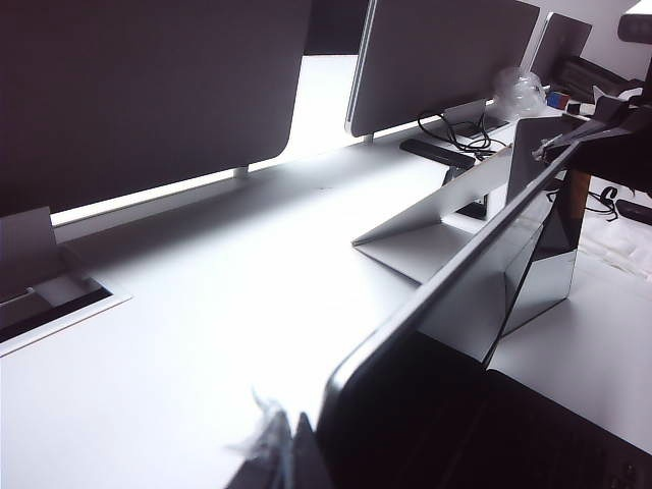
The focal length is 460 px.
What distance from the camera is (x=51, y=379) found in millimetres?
349

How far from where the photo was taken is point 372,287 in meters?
0.539

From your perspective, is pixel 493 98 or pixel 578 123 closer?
pixel 578 123

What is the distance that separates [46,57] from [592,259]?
2.472 ft

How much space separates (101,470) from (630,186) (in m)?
0.425

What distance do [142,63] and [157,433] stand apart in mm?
388

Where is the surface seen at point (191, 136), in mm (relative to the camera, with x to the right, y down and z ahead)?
(-188, -144, 608)

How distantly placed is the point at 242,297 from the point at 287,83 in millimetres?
384

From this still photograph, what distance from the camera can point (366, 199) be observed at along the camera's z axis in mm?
764

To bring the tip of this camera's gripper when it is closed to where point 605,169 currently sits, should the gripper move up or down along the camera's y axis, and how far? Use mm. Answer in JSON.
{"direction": "up", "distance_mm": 96}

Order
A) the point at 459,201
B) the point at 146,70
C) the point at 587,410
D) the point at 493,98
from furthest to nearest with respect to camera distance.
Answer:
the point at 493,98
the point at 459,201
the point at 146,70
the point at 587,410

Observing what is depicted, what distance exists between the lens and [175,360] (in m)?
0.390

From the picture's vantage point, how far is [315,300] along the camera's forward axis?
499 mm

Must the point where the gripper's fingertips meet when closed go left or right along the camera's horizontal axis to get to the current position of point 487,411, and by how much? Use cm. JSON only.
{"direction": "right", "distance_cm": 13.4}

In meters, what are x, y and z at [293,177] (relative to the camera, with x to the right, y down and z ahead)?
(-0.069, -0.116, 0.786)

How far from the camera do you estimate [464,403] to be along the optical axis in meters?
0.381

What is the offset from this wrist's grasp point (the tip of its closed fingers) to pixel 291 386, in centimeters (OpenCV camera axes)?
(-2.7, 8.0, 29.3)

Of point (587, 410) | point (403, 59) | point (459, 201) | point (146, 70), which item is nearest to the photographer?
point (587, 410)

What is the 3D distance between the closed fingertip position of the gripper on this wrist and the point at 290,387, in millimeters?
304

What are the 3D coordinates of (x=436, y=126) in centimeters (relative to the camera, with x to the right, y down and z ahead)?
(27.8, -32.5, 126.5)

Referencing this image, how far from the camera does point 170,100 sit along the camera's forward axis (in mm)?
559

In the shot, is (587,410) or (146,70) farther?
(146,70)

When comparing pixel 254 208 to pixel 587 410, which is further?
pixel 254 208

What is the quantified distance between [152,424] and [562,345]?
42.1cm

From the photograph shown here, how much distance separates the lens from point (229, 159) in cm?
68.4

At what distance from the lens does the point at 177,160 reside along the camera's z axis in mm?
610

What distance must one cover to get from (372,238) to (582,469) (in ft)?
1.159
